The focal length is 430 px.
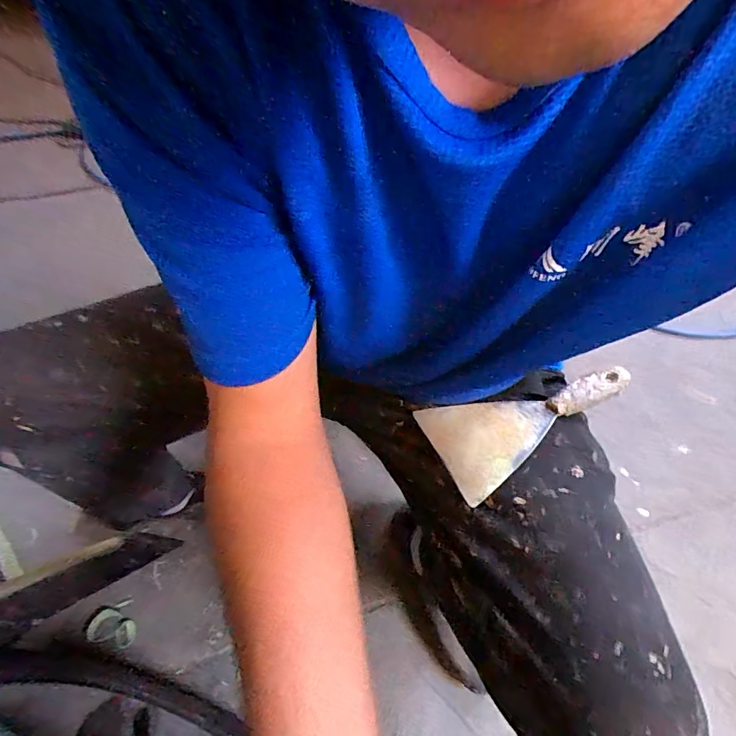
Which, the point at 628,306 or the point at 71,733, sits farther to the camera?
the point at 71,733

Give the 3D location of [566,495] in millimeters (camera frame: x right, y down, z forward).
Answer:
(165, 106, 354)

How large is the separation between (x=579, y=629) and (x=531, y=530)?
71 mm

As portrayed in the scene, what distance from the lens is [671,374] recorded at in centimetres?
86.4

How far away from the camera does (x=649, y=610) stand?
0.303 m

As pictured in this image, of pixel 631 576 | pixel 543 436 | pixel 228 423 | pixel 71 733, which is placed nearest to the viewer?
pixel 228 423

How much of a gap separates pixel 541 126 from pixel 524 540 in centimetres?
29.5

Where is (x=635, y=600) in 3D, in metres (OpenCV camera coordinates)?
(0.190, 0.165, 0.304)

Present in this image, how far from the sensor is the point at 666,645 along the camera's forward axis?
0.287 meters

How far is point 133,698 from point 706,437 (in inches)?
40.54

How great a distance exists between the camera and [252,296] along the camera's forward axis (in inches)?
9.43

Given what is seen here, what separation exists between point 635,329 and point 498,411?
8.10 inches

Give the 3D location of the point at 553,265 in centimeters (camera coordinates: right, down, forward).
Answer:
(8.9, -4.9, 20.5)

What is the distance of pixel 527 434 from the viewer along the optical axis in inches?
15.75

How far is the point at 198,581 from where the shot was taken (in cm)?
76.9

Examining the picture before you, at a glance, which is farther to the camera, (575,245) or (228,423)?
(228,423)

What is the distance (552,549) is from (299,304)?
26.4 cm

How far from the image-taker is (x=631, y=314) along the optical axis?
0.737 feet

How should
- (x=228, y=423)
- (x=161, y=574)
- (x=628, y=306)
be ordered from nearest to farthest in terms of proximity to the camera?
(x=628, y=306)
(x=228, y=423)
(x=161, y=574)

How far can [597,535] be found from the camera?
331 mm

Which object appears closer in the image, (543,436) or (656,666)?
(656,666)

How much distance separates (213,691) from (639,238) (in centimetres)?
83.0

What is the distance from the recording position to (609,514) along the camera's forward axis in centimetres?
34.9
